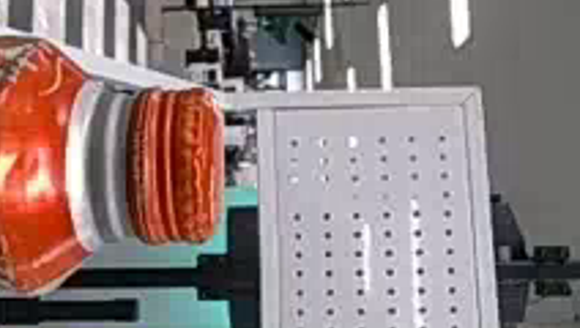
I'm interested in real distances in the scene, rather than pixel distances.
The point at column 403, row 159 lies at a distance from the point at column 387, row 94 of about 58 mm.
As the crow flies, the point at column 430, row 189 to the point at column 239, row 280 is 924 mm.
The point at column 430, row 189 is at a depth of 529 mm.
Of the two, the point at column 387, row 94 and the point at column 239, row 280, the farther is the point at column 239, row 280.
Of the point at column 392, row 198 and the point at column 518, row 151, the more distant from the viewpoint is the point at column 518, row 151.
